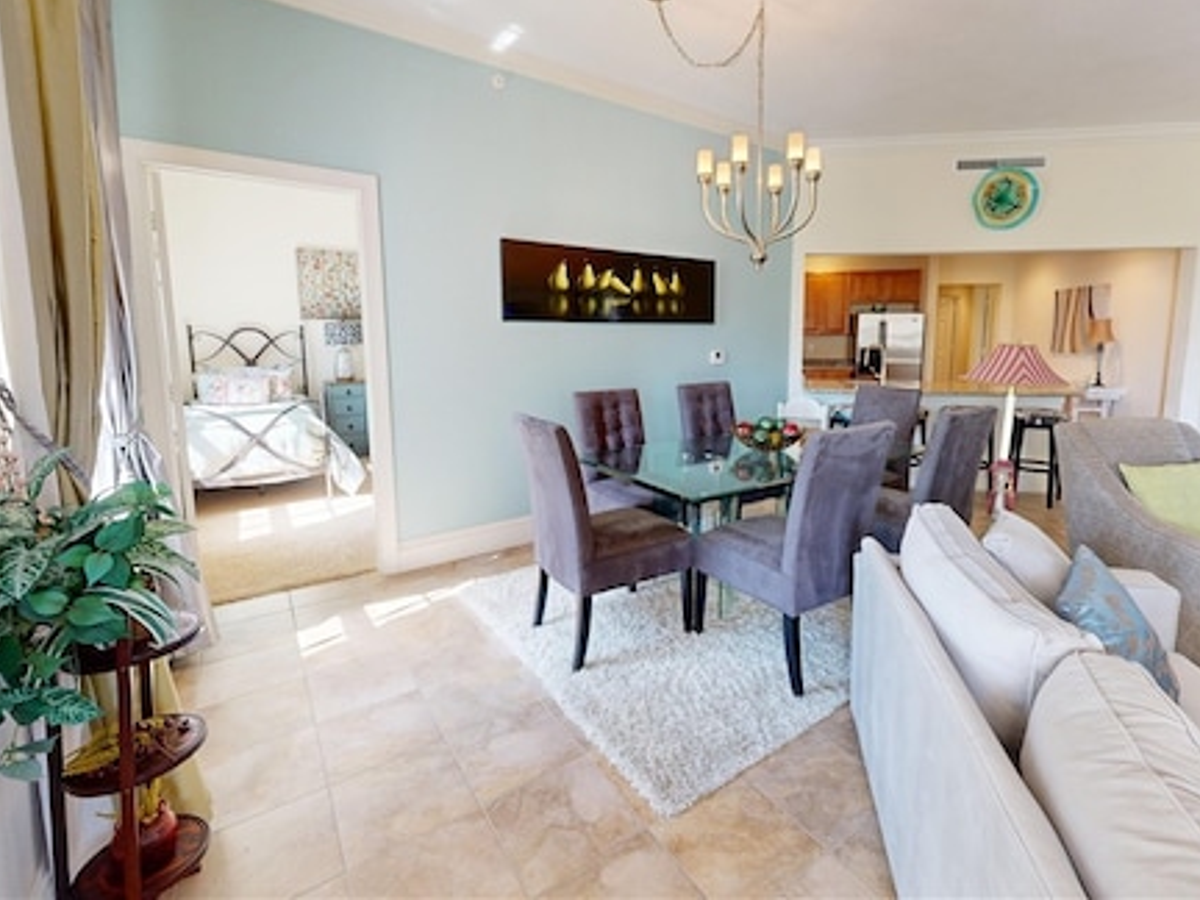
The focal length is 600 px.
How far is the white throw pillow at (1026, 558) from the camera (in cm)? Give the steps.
Endpoints: (991, 520), (1062, 584)
Real size ≈ 24.0 cm
Apparent size = sqrt((1062 - 991)^2 + (584 - 520)^2) = 96 px
Depth = focal length * real size / apparent size = 600 * 24.0 / 96 = 150.0 cm
